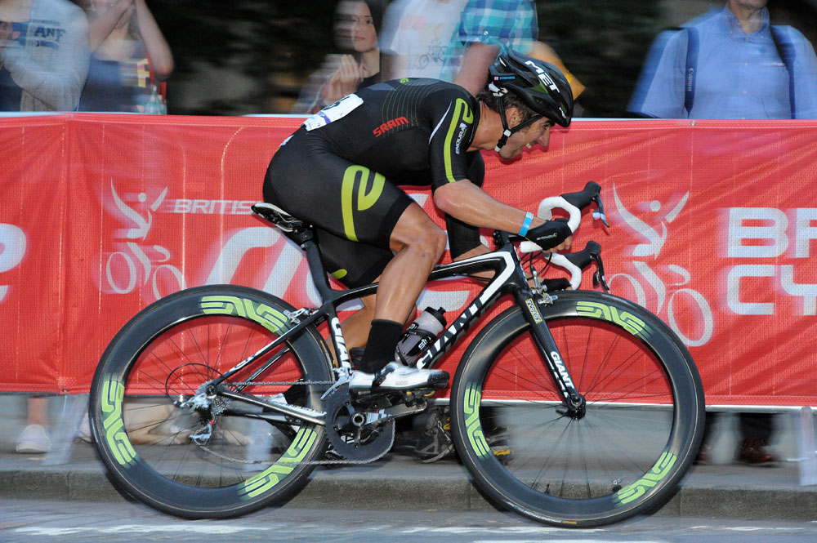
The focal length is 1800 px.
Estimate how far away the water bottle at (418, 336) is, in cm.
794.1
